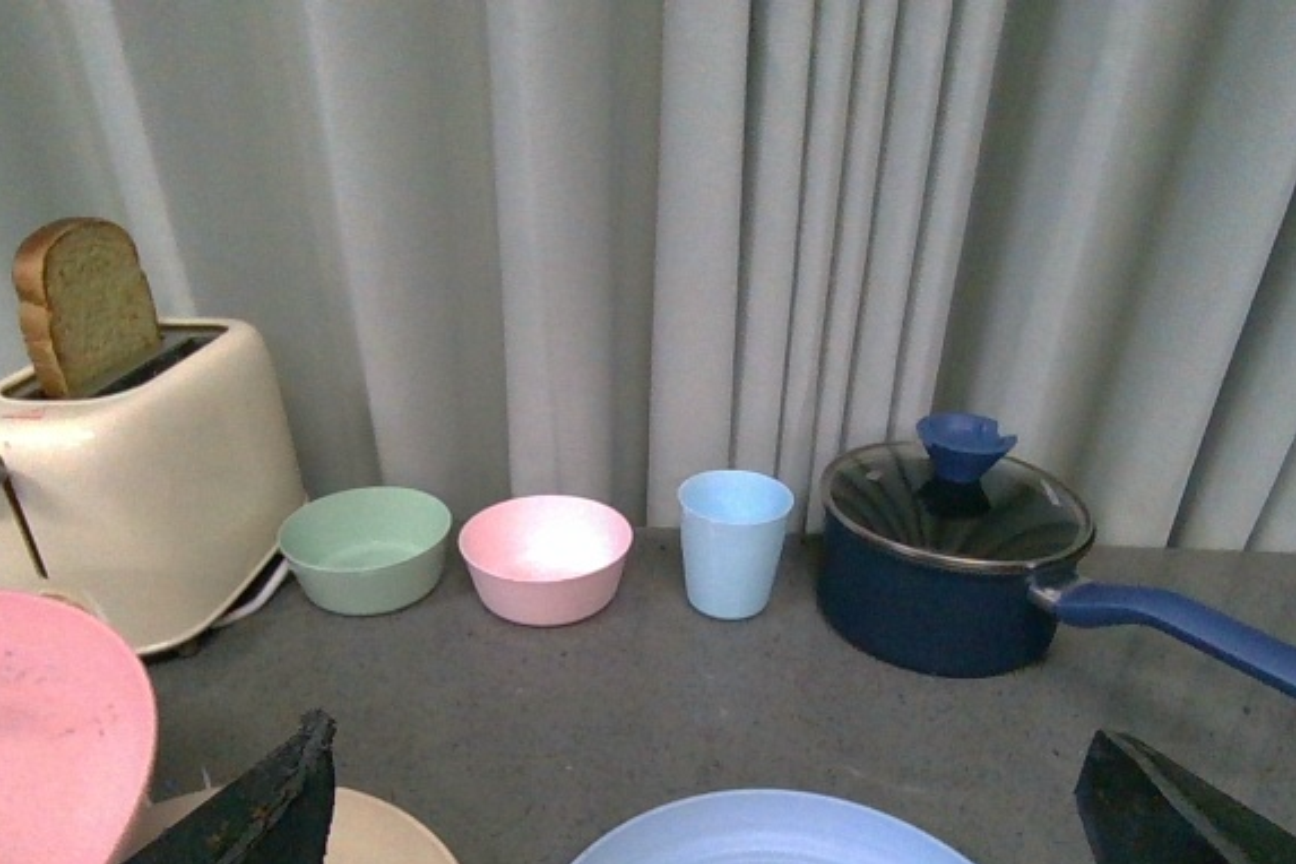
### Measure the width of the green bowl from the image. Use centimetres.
11.2

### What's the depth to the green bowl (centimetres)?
67.7

